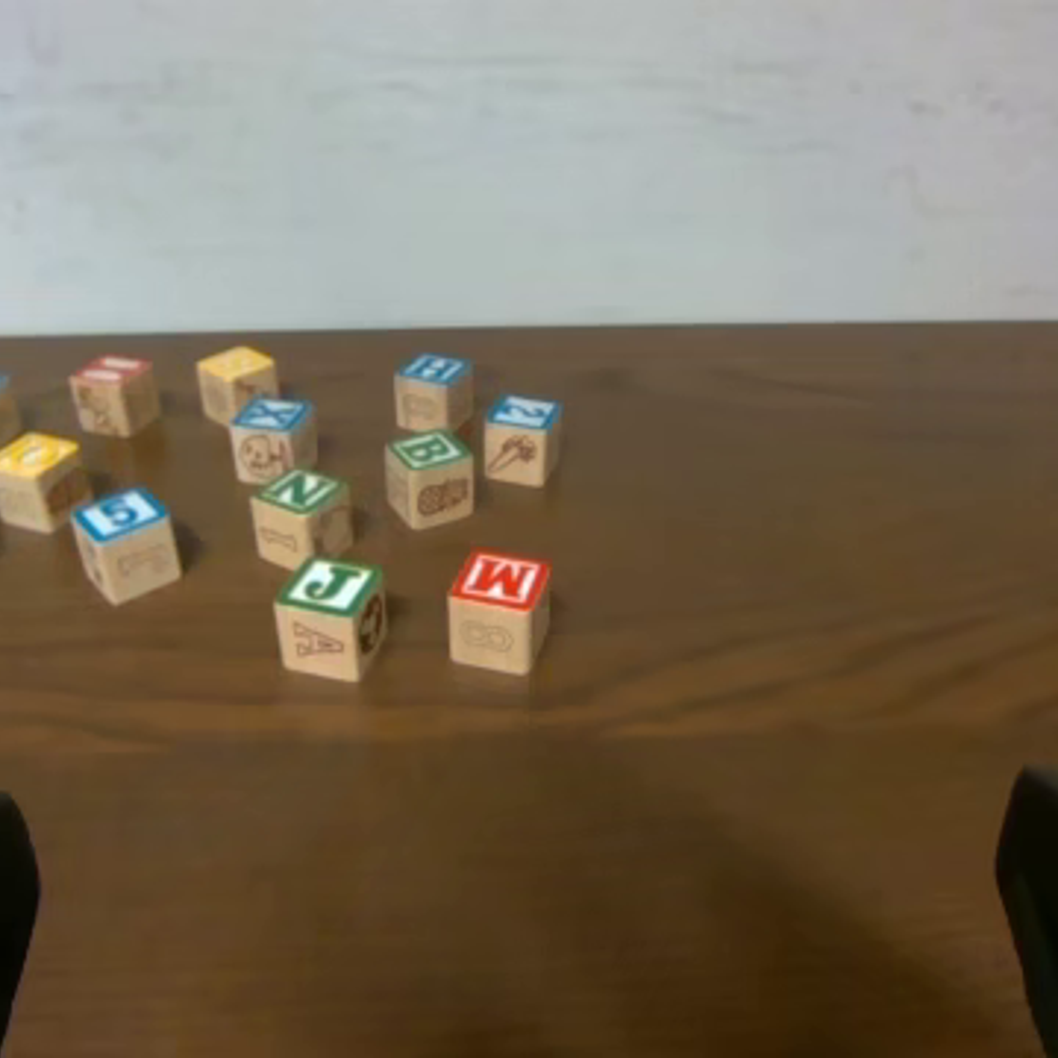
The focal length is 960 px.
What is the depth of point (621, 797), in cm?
29.6
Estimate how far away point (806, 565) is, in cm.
39.8
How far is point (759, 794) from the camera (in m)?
0.297
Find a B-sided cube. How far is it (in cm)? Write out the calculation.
Position in the image: (333, 603)
Opposite edges: (274, 607), (387, 630)
Size in pixels = sqrt((387 - 274)^2 + (630 - 607)^2) = 115 px
Real size: about 4.1 cm
Depth = focal length * real size / size in pixels = 960 * 4.1 / 115 = 34.2 cm
